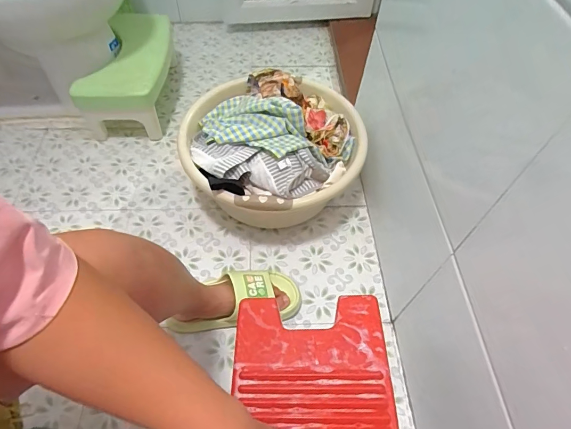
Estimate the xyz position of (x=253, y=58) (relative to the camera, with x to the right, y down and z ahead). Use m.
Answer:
(-0.116, -0.557, 1.326)

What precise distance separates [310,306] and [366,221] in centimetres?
26.6

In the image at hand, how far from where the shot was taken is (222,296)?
0.72 metres

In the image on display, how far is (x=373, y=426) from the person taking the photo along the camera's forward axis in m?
0.43

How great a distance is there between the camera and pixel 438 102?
90.0 cm

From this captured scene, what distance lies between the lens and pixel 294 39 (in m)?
1.39

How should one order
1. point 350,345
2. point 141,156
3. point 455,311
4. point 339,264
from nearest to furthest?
point 350,345 < point 455,311 < point 339,264 < point 141,156

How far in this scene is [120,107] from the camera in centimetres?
99.9

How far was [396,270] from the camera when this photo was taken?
0.85 m

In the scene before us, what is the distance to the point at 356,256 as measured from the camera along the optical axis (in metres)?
0.88

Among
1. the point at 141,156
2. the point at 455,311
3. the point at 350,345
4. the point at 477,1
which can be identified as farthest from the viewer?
the point at 477,1

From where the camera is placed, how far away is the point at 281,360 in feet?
1.58

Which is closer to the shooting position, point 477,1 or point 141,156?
point 141,156

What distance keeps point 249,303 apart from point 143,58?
811 mm

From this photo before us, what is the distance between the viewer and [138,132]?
114.7 centimetres

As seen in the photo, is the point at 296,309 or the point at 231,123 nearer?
the point at 296,309

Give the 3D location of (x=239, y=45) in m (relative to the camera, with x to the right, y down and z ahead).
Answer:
(-0.175, -0.637, 1.401)

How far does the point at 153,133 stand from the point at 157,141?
0.03 metres

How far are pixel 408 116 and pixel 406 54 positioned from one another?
0.62m

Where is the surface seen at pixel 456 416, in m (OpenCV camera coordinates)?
(0.314, 0.370, 0.694)

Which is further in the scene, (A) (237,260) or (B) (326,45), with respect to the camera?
(B) (326,45)

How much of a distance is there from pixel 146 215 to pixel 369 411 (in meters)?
0.70

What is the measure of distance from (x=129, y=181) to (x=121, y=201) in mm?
68
